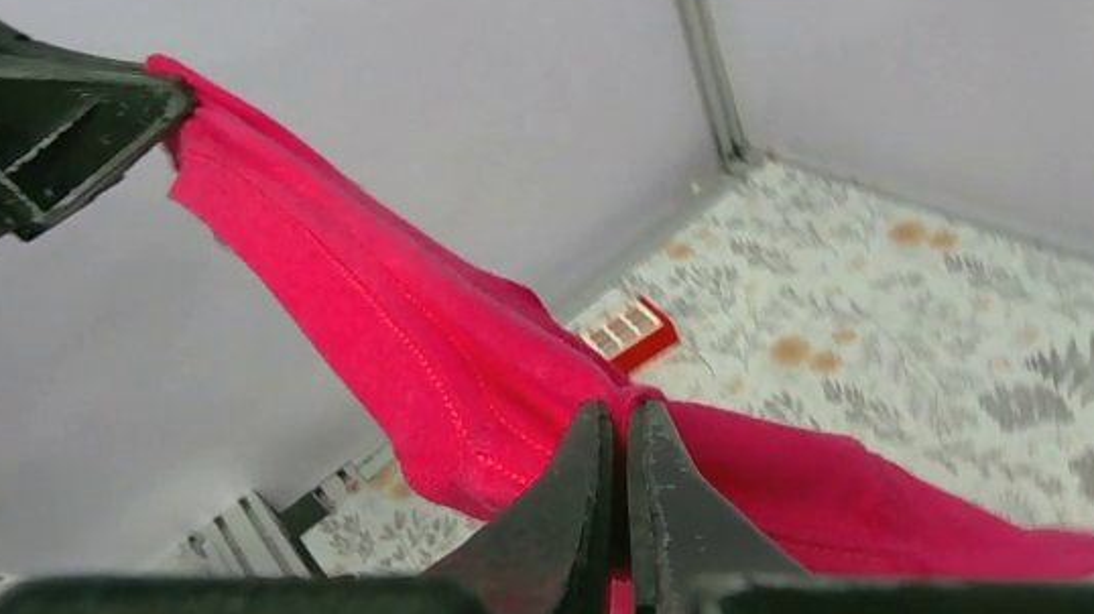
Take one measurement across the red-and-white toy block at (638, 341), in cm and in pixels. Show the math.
Actual size ≈ 7.3 cm
Edge pixels: (608, 311), (656, 359)
Apparent size = √((656 − 608)² + (359 − 311)²) = 68 px
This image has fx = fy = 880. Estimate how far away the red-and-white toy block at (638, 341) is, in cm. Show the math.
Depth = focal length × actual size / apparent size = 880 × 7.3 / 68 = 94.5 cm
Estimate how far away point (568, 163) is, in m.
1.042
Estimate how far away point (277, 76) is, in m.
0.799
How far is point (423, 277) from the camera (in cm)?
21.6
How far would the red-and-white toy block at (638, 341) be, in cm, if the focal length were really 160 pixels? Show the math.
Depth = focal length × actual size / apparent size = 160 × 7.3 / 68 = 17.2 cm
